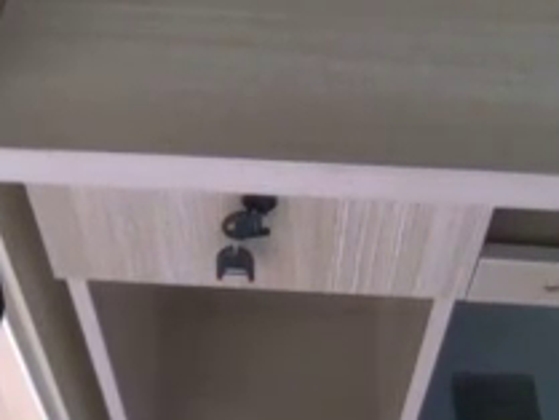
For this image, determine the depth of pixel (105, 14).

About 55.2cm

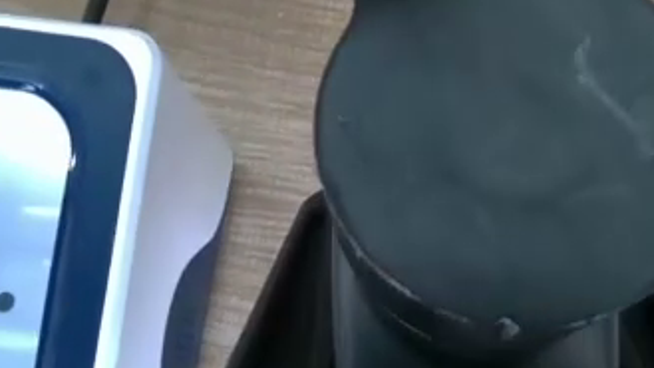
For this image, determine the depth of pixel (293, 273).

About 10.2cm

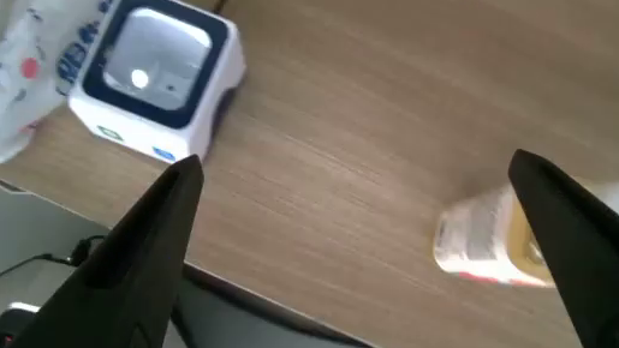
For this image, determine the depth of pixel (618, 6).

About 44.1cm

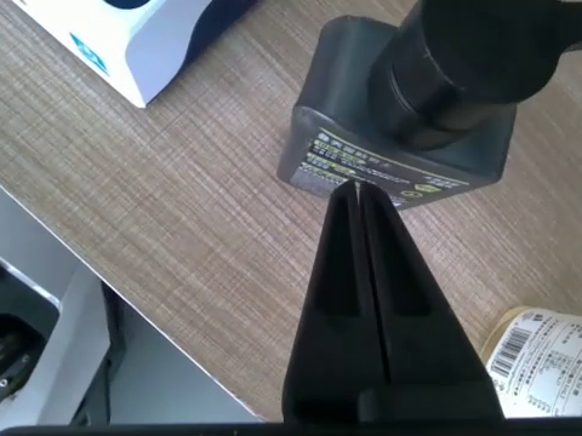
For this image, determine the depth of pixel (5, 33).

About 20.3cm

